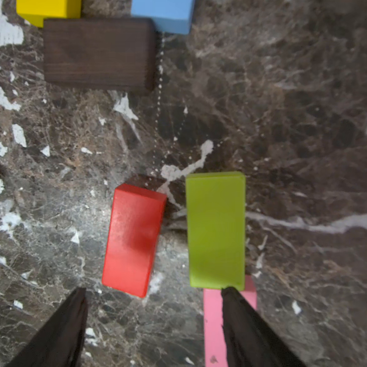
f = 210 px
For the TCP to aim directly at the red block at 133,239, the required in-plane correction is 1.3 cm to the left and 0.5 cm up.
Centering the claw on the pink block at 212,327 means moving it 3.5 cm to the right and 4.1 cm down.
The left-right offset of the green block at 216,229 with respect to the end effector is 3.3 cm to the right.
